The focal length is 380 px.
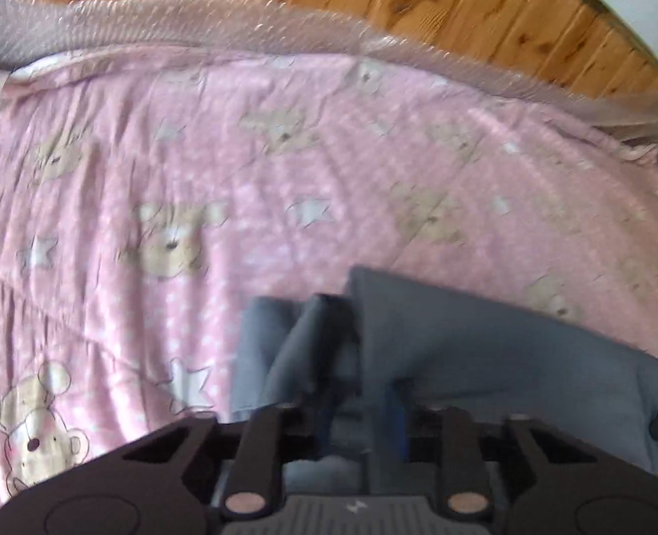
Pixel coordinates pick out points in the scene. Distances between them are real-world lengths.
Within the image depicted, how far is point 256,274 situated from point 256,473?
0.134 meters

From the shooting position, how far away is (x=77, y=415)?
12.6 cm

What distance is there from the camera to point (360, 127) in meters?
0.311

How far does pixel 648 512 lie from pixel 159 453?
10.6 cm

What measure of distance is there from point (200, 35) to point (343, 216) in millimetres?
202

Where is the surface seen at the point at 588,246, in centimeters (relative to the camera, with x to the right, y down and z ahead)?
(26.9, -3.0, 32.9)

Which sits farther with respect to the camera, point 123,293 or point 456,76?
point 456,76

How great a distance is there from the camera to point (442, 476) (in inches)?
2.48

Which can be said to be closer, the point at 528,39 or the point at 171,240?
the point at 171,240

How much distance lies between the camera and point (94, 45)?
21.8 cm

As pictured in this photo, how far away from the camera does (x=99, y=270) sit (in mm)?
170

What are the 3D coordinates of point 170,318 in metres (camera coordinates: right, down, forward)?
(-0.074, 0.022, 0.164)

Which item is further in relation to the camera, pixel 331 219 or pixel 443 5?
pixel 443 5

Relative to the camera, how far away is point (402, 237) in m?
0.253

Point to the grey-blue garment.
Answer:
(481, 346)

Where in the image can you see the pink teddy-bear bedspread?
[204, 175]

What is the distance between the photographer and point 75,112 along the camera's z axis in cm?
22.2

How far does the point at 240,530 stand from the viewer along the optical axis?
0.049 m

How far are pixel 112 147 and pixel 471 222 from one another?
0.273m
